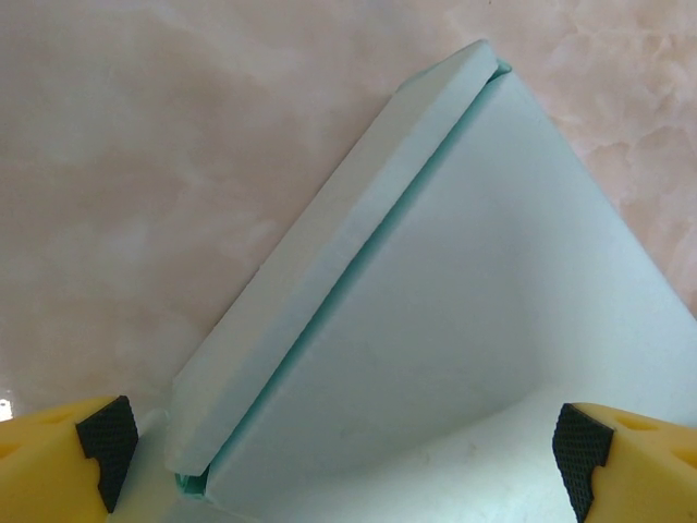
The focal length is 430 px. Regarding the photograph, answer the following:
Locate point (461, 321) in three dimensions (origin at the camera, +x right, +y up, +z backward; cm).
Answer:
(2.7, -1.3, -9.6)

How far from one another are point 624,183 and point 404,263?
5.00 inches

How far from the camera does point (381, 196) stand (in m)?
0.081

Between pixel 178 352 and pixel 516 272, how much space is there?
87 mm

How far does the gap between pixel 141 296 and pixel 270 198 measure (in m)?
0.041

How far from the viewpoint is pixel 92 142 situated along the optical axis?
97 millimetres

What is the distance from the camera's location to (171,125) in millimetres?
102

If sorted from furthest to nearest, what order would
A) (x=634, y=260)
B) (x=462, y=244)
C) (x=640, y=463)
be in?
(x=634, y=260) > (x=462, y=244) > (x=640, y=463)

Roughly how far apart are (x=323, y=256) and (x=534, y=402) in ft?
0.231

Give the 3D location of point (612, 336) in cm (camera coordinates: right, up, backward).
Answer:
(7.4, -1.9, -11.6)

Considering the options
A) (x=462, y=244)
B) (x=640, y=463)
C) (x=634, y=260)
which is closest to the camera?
(x=640, y=463)

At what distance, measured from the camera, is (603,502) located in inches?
3.06

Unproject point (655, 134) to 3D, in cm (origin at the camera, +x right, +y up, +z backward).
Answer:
(12.3, 5.1, -16.5)

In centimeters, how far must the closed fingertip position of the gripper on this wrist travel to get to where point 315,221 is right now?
4.5

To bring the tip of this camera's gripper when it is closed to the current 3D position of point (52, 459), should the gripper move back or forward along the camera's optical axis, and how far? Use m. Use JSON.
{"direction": "back", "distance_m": 0.025}

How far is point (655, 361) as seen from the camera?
12.5cm

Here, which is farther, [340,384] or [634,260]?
[634,260]

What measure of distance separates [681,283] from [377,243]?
178mm

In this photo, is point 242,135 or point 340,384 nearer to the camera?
point 340,384

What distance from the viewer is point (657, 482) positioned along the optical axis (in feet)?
0.214

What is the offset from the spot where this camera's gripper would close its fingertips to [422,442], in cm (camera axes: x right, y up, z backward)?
(1.8, -0.6, -0.3)

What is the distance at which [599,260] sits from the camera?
0.357ft

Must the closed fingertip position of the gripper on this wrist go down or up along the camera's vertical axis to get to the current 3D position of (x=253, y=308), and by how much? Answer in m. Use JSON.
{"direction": "up", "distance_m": 0.025}

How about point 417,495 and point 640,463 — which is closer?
point 640,463

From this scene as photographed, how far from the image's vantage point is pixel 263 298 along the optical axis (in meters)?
0.092

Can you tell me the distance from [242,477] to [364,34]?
0.112 meters

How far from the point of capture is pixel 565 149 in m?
0.097
